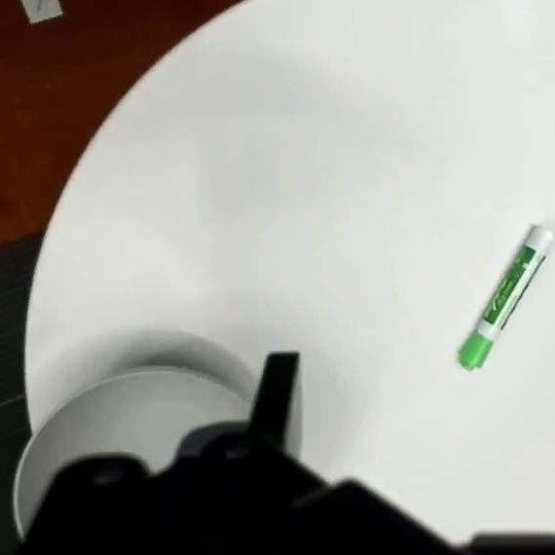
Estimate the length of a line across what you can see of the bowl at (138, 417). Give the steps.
Physical size: about 14.4 cm
Edges: (14, 481), (222, 383)
Size in pixels = sqrt((222 - 14)^2 + (481 - 383)^2) = 230 px
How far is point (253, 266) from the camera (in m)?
0.505
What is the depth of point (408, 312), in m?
0.529
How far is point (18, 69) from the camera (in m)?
1.130
